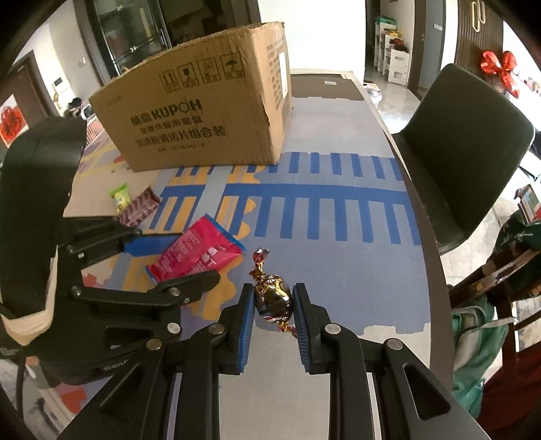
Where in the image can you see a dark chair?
(467,152)

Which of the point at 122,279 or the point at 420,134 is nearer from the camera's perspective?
the point at 122,279

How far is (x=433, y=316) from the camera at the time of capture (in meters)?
0.12

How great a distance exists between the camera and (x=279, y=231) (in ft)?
0.58

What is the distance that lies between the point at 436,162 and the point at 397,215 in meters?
0.47

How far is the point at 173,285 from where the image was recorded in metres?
0.12

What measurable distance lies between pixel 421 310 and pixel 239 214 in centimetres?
18.0

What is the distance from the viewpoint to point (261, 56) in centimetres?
12.3

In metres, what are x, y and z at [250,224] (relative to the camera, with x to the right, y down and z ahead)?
(-0.021, -0.008, 0.185)

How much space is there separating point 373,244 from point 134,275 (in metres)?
0.23

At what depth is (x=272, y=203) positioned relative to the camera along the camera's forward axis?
0.20 metres

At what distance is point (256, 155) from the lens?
0.21m

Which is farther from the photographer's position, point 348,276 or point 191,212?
point 191,212

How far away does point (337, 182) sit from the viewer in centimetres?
20.0

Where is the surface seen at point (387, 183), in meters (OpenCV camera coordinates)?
(0.120, -0.052, 0.191)

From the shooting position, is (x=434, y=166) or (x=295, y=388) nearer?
(x=295, y=388)

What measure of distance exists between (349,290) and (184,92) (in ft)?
0.72

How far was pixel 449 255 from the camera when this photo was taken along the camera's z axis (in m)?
0.87
